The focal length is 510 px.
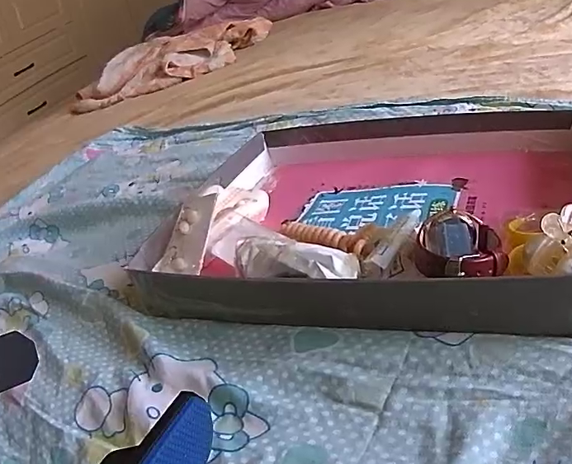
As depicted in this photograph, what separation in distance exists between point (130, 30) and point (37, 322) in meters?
2.659

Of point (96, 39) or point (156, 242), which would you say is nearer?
point (156, 242)

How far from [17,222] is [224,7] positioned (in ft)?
3.755

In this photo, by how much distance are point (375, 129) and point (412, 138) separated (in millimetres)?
34

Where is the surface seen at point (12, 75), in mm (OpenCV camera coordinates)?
(-1335, -727, 2071)

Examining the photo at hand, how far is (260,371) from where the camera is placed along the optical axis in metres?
0.274

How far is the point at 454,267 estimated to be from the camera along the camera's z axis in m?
0.236

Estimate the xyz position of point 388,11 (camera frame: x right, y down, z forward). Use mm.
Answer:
(237, -573, 1202)

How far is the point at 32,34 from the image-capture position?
2.116 m

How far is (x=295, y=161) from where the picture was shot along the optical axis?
49.1 centimetres

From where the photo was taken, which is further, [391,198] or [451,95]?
[451,95]

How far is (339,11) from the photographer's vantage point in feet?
4.490

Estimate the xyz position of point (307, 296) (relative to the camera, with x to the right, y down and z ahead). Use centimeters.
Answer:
(1.1, 3.4, 27.2)

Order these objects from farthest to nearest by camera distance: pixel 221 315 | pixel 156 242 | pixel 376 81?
pixel 376 81
pixel 156 242
pixel 221 315

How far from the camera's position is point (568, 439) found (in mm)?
179

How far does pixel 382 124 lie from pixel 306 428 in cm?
29.1

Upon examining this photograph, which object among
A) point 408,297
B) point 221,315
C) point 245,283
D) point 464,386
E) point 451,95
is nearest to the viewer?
point 464,386

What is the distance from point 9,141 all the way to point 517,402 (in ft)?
4.548

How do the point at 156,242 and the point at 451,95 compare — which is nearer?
the point at 156,242

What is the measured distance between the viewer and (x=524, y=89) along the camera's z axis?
20.42 inches

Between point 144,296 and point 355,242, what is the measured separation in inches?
5.90

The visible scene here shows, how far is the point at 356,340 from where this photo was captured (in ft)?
0.877

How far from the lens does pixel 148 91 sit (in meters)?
1.125
